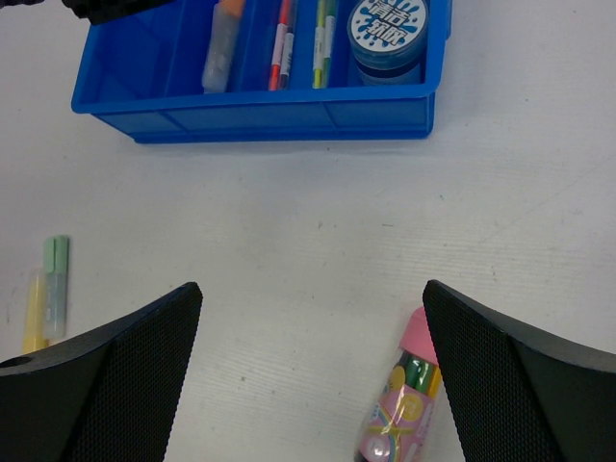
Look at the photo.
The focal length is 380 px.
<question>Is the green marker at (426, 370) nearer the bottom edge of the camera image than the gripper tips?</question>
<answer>yes</answer>
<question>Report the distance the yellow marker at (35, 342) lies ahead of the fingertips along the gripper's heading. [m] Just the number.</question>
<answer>0.092</answer>
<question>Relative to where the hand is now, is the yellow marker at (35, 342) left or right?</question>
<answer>left</answer>
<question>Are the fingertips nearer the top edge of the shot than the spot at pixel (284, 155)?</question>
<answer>no</answer>
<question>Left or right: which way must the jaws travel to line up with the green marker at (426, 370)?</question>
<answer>right</answer>
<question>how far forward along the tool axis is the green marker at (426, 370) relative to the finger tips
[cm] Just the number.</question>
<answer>1.8</answer>
